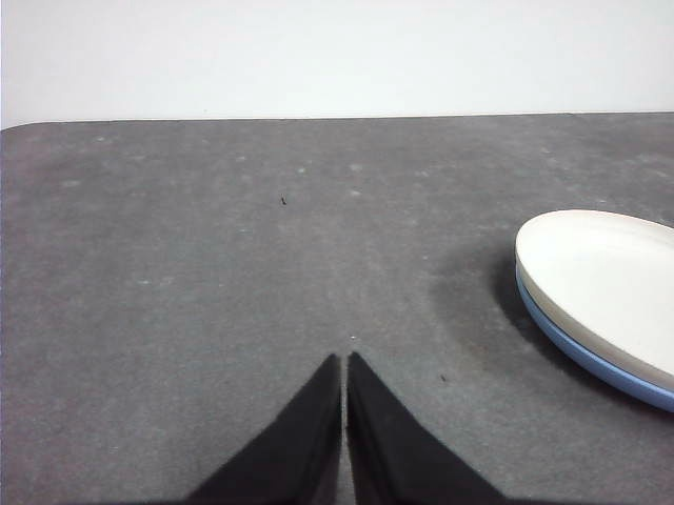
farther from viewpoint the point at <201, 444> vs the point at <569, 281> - The point at <569, 281>
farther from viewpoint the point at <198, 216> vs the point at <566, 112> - The point at <566, 112>
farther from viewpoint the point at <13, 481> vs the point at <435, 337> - The point at <435, 337>
